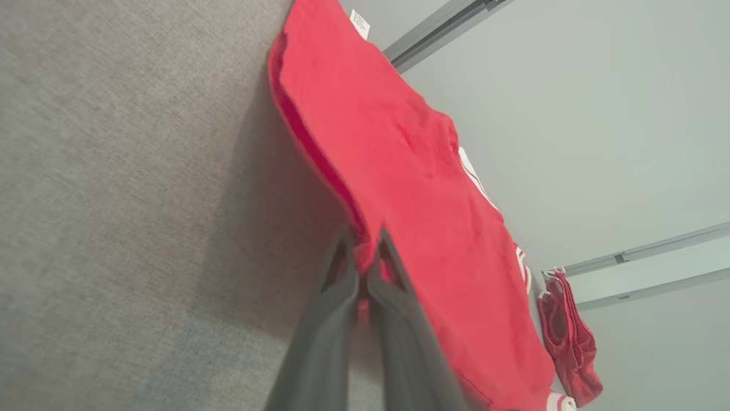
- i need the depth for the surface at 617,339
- 107.6 centimetres
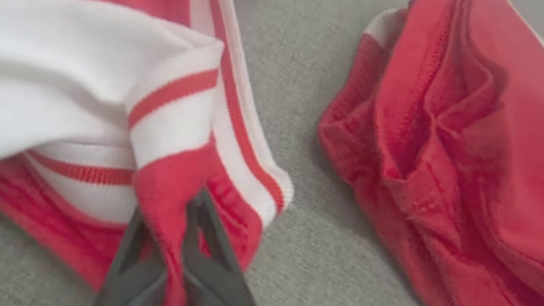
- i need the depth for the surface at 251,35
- 18.1 centimetres
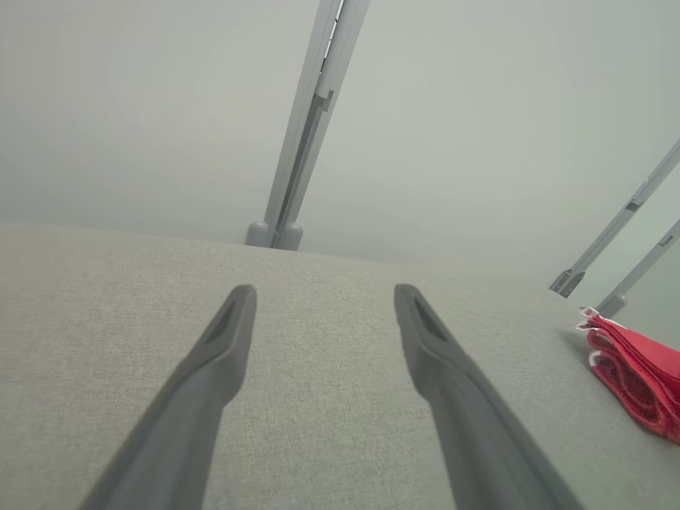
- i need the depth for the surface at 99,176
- 52.9 centimetres
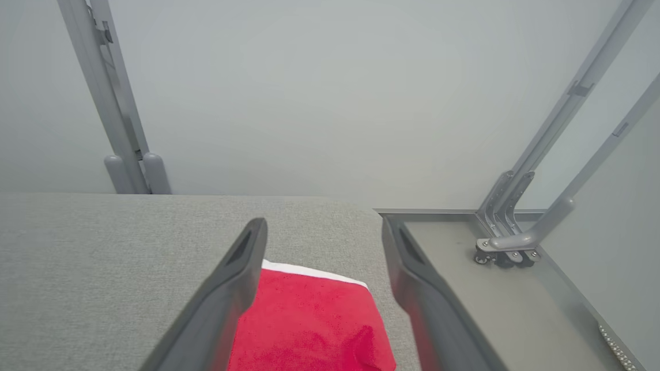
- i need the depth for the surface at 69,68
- 47.4 centimetres
